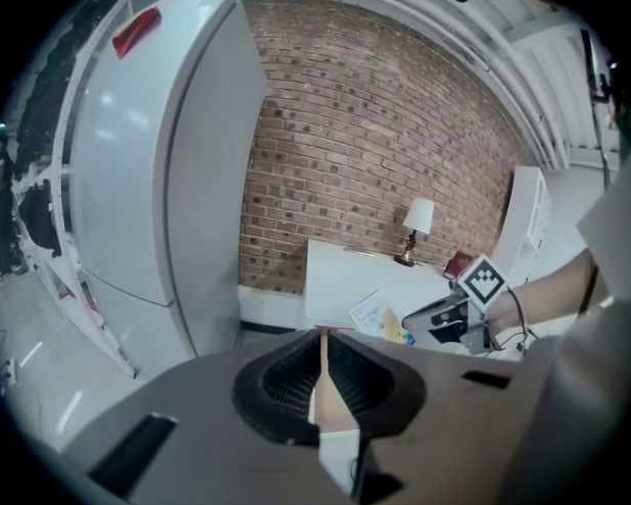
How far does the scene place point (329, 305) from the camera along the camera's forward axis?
0.370m

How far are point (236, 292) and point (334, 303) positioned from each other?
0.709 metres

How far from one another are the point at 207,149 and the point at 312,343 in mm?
521

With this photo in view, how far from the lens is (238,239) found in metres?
0.773

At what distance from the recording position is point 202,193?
14.92 inches

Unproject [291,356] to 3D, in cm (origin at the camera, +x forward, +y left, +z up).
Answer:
(7.1, 1.3, -5.4)

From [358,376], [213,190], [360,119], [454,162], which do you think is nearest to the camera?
[358,376]

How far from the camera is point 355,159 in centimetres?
73.0

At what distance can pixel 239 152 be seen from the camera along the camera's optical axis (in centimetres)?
52.8

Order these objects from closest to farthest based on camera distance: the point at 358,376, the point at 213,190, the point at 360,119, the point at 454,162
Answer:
1. the point at 358,376
2. the point at 213,190
3. the point at 360,119
4. the point at 454,162

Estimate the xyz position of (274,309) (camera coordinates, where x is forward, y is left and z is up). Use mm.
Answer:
(991, 282, -388)

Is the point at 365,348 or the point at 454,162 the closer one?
the point at 365,348

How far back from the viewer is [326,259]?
645mm

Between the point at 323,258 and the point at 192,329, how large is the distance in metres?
0.554

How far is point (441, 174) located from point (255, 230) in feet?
4.031

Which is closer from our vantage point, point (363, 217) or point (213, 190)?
point (213, 190)

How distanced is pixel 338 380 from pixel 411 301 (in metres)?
0.494

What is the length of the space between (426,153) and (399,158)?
210 mm

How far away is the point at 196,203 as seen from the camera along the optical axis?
0.362m

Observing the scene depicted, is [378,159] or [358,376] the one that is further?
[378,159]

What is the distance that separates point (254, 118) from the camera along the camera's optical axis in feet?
1.783

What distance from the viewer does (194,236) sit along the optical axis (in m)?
0.385

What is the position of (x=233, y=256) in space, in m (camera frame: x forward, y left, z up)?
(0.735, 0.421, -0.021)
